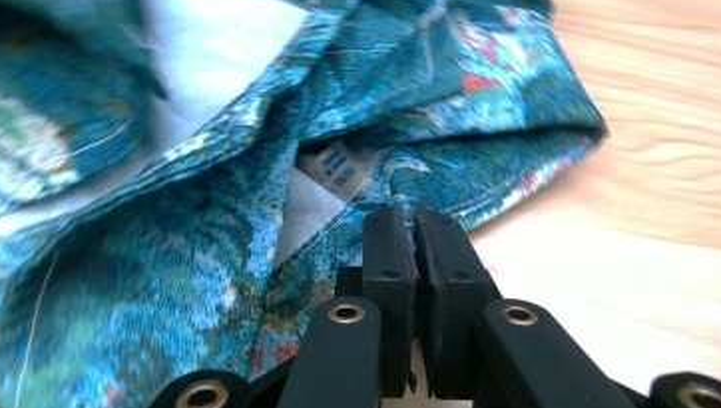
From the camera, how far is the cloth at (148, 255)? The depth is 9.7 cm.
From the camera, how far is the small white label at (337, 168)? The depth is 11.9 cm.
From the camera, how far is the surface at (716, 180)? The depth is 12.7 cm.
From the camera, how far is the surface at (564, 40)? The depth is 16.4 cm.
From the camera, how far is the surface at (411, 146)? The depth is 12.5 cm.
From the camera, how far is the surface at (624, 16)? The depth is 17.2 cm.
